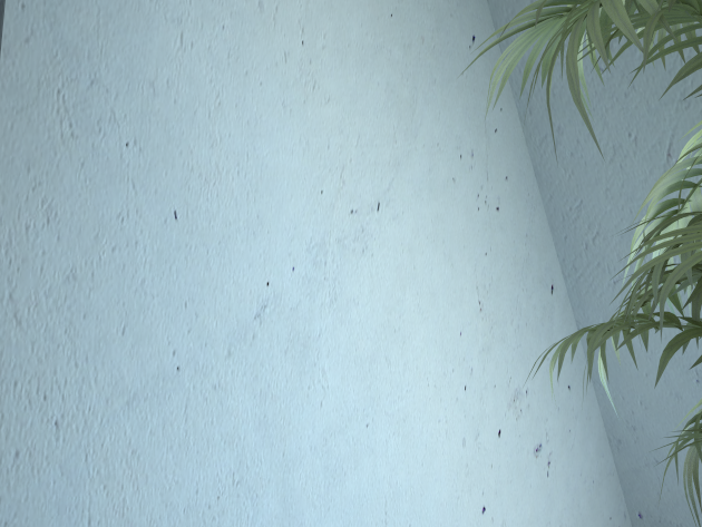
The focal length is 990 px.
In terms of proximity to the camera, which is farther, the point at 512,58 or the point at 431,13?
the point at 431,13

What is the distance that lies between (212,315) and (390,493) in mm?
564

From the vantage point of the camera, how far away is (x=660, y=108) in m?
1.93

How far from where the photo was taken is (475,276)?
6.68 ft

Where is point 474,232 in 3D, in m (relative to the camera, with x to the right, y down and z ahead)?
(0.25, -0.06, 2.03)

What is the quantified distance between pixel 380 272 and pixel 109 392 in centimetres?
60

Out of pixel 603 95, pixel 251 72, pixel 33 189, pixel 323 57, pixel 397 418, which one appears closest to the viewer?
pixel 33 189

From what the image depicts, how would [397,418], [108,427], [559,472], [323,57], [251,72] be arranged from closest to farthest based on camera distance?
[108,427] → [251,72] → [323,57] → [397,418] → [559,472]

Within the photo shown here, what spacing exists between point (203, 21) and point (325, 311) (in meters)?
0.52

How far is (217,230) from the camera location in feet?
4.96

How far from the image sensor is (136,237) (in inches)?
55.2

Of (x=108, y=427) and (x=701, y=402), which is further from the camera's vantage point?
(x=108, y=427)

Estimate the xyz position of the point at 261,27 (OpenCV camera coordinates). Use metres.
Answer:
(-0.14, -0.37, 1.57)

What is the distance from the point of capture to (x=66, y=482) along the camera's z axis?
1327mm

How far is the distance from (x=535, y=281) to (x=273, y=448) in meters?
0.85

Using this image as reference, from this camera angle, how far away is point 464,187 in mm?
1995

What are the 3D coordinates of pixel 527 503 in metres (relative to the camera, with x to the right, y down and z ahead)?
(0.40, 0.54, 2.22)

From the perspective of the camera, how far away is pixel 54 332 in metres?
1.31

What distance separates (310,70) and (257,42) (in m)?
0.12

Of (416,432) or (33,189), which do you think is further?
(416,432)

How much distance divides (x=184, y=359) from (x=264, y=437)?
216 millimetres

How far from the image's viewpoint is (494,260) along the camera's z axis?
6.84 feet

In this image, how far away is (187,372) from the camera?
1476 millimetres
